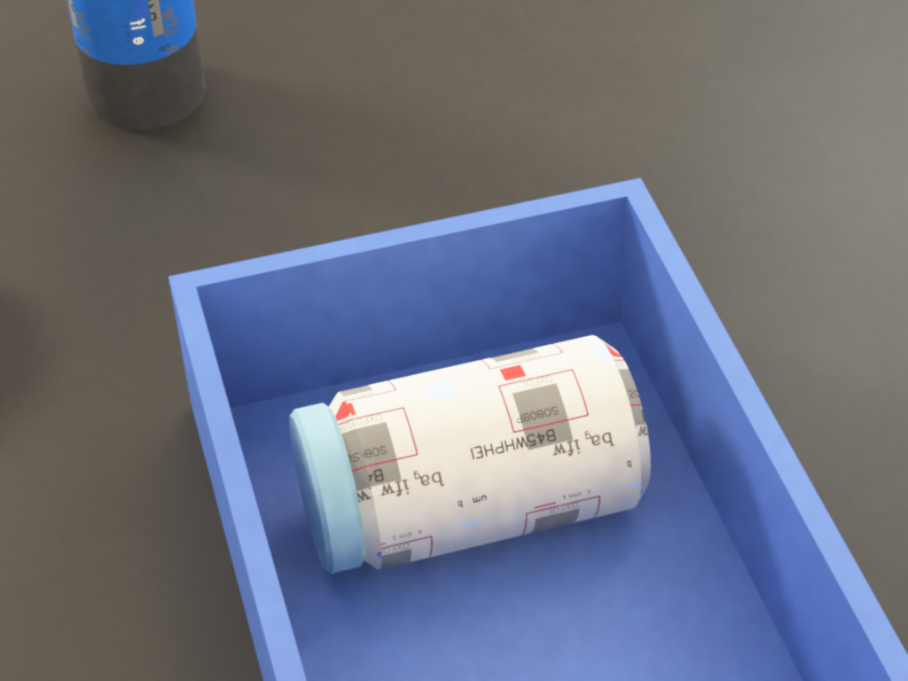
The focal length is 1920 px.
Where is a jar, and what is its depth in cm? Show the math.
Location: (471, 454)
Edges: (302, 494), (643, 412)
Apparent size = √((643 − 302)² + (494 − 412)²) = 351 px
True size ≈ 13.3 cm
Depth = focal length × true size / apparent size = 1920 × 13.3 / 351 = 72.8 cm
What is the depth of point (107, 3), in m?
0.91
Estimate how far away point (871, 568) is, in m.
0.75
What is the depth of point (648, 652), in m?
0.72
